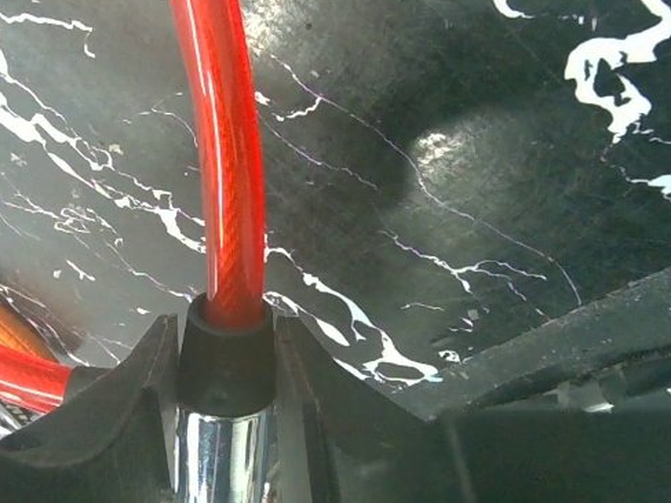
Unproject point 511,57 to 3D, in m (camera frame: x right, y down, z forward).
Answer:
(0.036, -0.041, 0.132)

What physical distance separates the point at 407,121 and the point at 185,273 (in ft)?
0.395

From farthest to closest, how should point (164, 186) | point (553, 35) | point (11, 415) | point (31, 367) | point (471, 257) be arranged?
point (11, 415)
point (164, 186)
point (471, 257)
point (31, 367)
point (553, 35)

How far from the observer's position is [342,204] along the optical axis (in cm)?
17.8

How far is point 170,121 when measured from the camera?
18.0 cm

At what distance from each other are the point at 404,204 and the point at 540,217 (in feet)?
0.112

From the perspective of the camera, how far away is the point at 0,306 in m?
0.327

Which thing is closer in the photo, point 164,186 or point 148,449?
point 148,449

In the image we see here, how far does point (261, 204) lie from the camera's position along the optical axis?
125 millimetres

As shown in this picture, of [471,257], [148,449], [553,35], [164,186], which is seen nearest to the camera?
[148,449]

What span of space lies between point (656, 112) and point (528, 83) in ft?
0.081

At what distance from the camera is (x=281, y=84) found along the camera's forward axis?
15.6 cm

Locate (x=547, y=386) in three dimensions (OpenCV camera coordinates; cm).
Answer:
(6.9, 4.5, 21.0)

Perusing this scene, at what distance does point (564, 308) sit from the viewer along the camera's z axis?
0.573ft

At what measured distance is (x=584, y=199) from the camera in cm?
14.9

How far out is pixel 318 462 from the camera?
0.076 meters

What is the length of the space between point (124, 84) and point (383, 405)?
5.25 inches

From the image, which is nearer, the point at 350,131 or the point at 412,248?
the point at 350,131

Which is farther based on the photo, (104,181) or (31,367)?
(104,181)

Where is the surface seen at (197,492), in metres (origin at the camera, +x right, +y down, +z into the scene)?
(-0.034, 0.060, 0.145)

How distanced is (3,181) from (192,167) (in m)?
0.108

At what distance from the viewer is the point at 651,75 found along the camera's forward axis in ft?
0.412

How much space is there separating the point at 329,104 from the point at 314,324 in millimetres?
95
